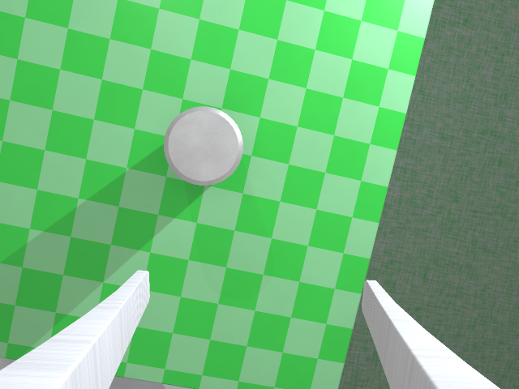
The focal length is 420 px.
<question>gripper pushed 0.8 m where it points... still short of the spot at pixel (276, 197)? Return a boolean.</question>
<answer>false</answer>
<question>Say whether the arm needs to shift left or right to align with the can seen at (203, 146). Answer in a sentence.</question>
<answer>Measured against the claw, the can seen at (203, 146) lies left.</answer>
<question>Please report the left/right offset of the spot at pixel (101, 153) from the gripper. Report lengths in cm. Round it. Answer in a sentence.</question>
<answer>To be in line with the spot at pixel (101, 153), the fingertips should slide 18 cm to the left.</answer>
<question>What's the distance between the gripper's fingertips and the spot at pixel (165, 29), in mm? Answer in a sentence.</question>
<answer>From the end effector fingertips to the spot at pixel (165, 29) it is 396 mm.</answer>
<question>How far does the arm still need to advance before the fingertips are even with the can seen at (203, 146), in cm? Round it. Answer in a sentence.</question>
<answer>Projected onto the approach axis, the distance from the fingertips to the can seen at (203, 146) comes to 23 cm.</answer>
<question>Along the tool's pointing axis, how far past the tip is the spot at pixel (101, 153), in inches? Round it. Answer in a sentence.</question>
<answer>Along the tool axis, the spot at pixel (101, 153) sits beyond the tool tip by 13 in.</answer>
